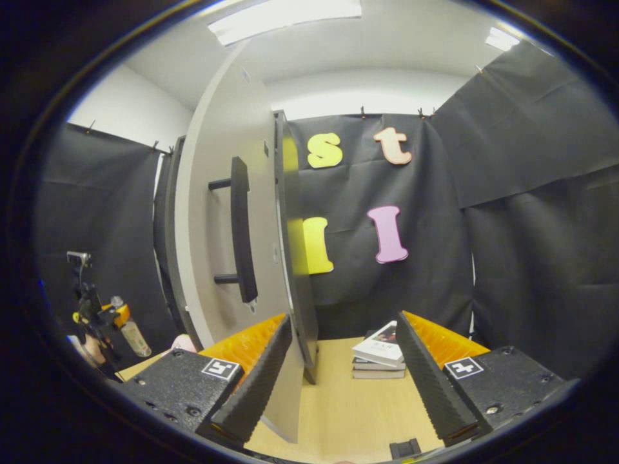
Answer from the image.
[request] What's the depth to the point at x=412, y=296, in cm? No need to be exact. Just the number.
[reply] 89
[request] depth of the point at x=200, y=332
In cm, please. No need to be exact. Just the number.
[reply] 13
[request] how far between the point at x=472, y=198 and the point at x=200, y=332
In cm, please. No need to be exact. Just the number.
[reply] 106
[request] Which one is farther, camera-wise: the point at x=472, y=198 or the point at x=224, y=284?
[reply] point at x=472, y=198
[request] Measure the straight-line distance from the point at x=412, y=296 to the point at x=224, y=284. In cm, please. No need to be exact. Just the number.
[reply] 97
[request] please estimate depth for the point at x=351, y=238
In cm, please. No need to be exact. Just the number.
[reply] 99
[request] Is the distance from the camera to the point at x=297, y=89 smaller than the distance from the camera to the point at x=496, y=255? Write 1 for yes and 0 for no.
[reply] 0
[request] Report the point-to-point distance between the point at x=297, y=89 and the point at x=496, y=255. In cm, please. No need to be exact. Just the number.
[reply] 173
